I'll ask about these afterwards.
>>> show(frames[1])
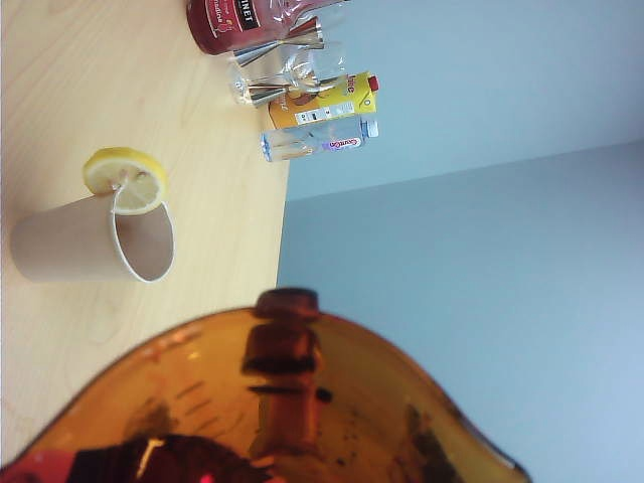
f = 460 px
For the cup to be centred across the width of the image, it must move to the right.
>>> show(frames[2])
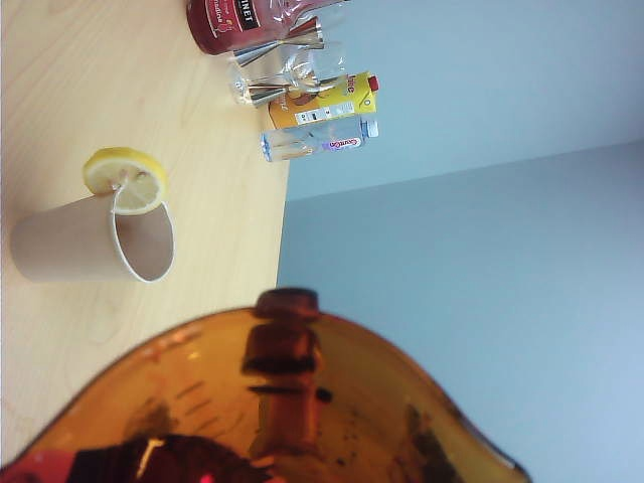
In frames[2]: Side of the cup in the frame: left.
